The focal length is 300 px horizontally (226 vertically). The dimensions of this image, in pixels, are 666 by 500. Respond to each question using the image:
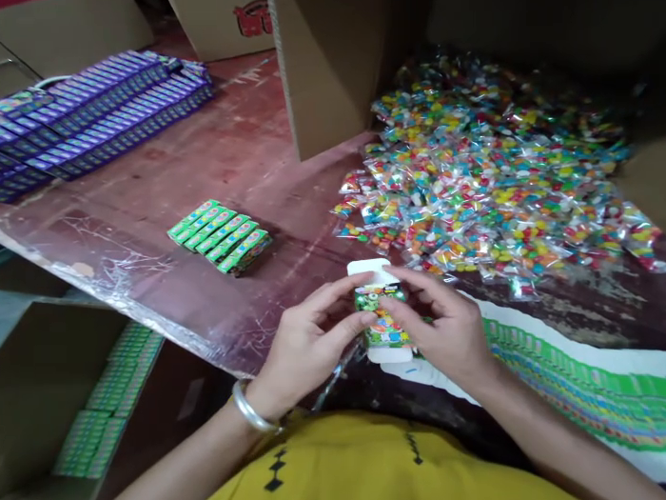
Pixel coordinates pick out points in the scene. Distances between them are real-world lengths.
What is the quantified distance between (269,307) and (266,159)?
332 mm

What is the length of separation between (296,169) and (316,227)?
154 mm

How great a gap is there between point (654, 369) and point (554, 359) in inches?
3.94

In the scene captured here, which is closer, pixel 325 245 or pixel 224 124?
pixel 325 245

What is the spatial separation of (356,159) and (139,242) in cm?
38.9

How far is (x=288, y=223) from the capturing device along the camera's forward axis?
464 millimetres

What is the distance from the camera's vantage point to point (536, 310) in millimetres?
403

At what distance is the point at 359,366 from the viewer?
379 millimetres

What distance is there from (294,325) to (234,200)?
0.313 metres

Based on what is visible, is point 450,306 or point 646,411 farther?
point 646,411

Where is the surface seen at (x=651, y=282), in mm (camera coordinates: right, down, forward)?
(450, 60, 416)

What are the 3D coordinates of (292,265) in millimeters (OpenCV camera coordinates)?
(-56, 26, 439)

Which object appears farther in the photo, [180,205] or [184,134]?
[184,134]

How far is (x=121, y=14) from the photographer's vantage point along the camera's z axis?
604 millimetres

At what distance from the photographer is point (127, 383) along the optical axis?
100.4cm

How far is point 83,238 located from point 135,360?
735 millimetres

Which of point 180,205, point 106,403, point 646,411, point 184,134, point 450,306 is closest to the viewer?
point 450,306

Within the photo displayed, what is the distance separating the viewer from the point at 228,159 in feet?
1.706

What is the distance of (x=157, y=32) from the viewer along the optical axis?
69.3 cm

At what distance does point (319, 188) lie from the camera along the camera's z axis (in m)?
0.490

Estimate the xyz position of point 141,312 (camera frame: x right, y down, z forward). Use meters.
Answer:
(-0.244, 0.102, 0.415)

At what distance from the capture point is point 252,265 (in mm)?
440

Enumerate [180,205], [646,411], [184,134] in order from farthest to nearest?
[184,134]
[180,205]
[646,411]
